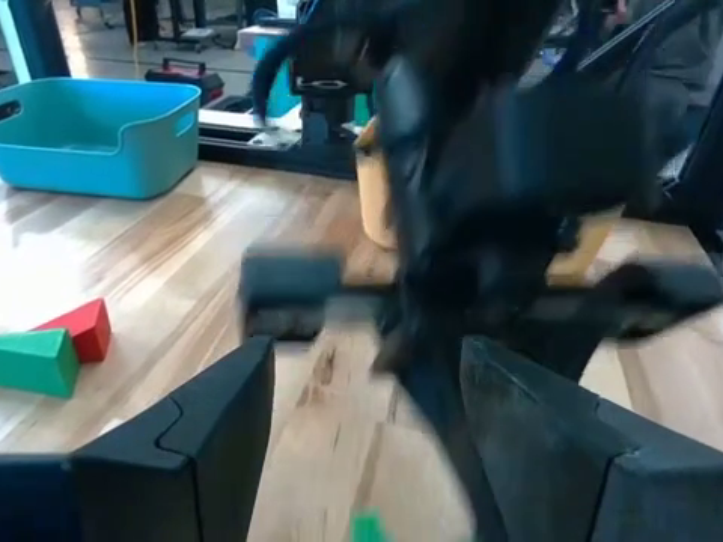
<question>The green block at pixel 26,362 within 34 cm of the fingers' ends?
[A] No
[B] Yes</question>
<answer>[B] Yes</answer>
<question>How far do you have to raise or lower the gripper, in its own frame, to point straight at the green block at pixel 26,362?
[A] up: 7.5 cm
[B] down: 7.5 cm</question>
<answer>[B] down: 7.5 cm</answer>
